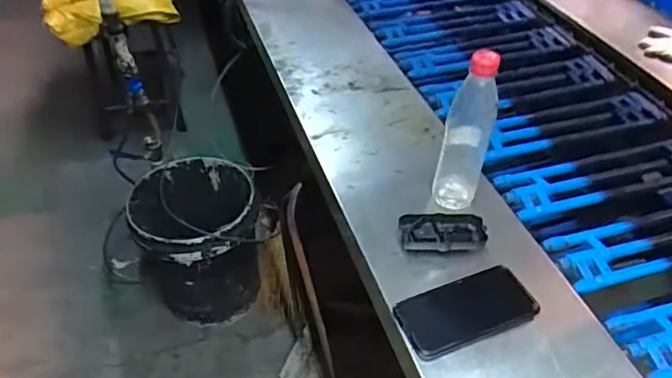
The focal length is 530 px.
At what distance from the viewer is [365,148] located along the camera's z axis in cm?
87.5

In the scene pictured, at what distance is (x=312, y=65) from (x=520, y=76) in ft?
1.415

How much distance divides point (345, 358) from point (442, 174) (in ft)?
2.160

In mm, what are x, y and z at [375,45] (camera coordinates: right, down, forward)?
(77, -287, 1096)

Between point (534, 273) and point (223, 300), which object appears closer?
point (534, 273)

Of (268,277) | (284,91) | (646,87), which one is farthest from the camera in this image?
(268,277)

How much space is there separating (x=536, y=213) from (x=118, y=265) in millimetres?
1260

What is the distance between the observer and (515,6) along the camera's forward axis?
1362 millimetres

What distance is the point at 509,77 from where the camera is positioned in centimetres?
111.3

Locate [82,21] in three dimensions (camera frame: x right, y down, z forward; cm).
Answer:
(-80.4, -52.5, 169.2)

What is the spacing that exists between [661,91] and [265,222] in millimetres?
1086

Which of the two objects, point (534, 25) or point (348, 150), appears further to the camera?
point (534, 25)

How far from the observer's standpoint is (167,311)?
1.464 meters

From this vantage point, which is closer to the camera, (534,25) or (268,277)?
(534,25)

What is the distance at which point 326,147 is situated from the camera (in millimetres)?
869

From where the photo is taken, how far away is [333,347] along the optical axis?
126.6 centimetres

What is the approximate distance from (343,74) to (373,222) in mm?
388

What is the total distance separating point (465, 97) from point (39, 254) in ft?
4.699

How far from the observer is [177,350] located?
138.0 cm

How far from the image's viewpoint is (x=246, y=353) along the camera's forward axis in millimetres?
1389

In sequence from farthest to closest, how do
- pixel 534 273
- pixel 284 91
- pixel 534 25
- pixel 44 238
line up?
pixel 44 238
pixel 534 25
pixel 284 91
pixel 534 273

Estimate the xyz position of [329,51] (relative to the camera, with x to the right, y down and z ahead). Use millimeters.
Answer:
(-14, -274, 1089)

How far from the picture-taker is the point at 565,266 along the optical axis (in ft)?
2.398
